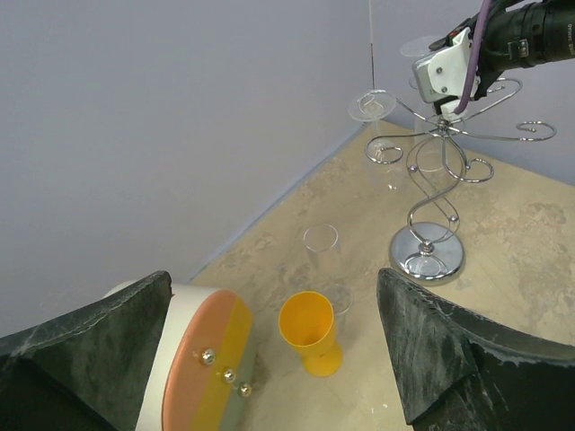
How far is the point at <497, 359> away from the point at <389, 94>?
[1] 110.3 centimeters
[2] 235.5 centimeters
[3] 51.7 centimeters
3
what depth is the point at <389, 94> at
[1] 11.8 centimeters
[2] 24.9 centimeters
[3] 5.6 centimeters
[4] 52.2 centimeters
4
At what distance from the camera does the point at <200, 53> appear?
[1] 61.5 centimeters
[2] 91.4 centimeters
1
If I'm looking through this camera, how far away is the point at <253, 386>?
[1] 62.3 centimeters
[2] 40.0 centimeters
1
What's the camera's distance to the point at <295, 127>?
[1] 59.6 centimeters
[2] 41.2 centimeters
[3] 28.5 centimeters
[4] 86.2 centimeters
4
